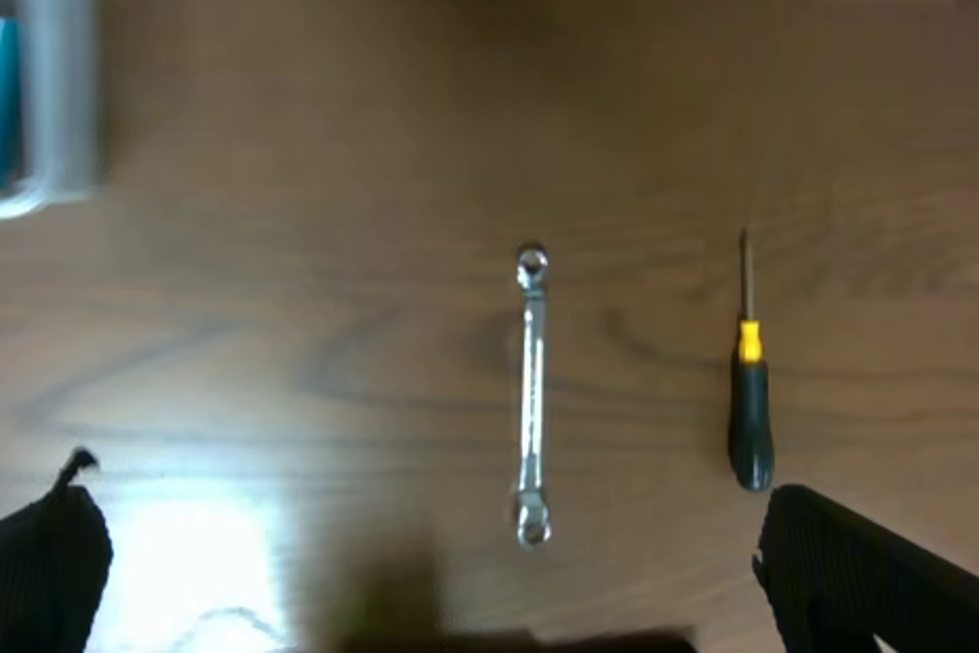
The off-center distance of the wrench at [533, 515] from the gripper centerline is 0.059 m right.
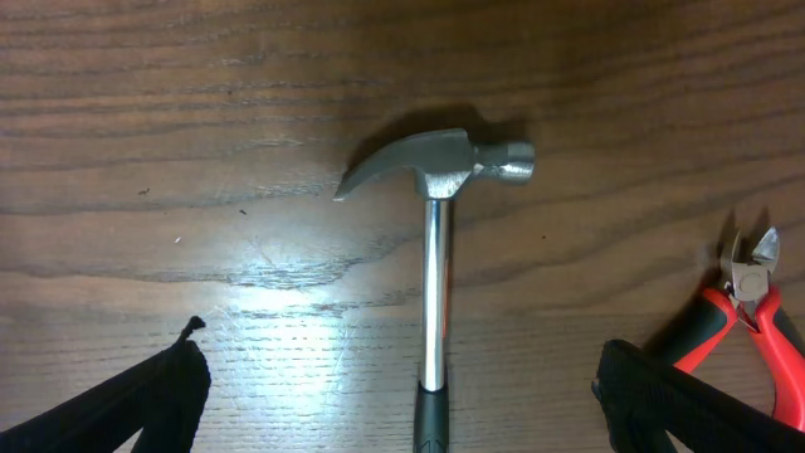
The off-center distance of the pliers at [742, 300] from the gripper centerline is 0.129 m right.
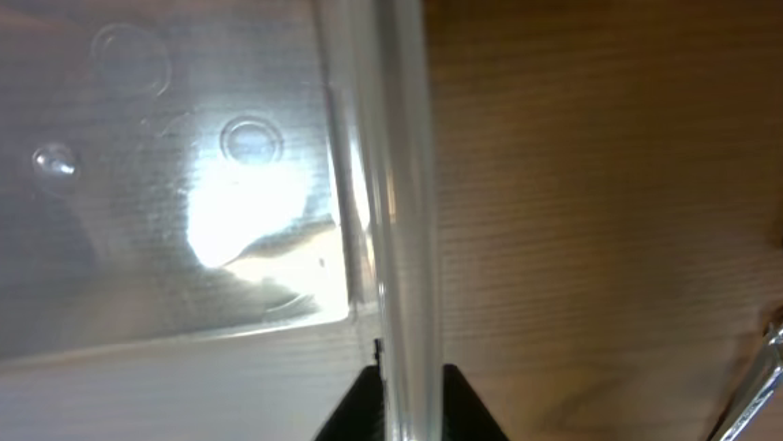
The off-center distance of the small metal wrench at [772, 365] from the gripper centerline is 0.197 m right.
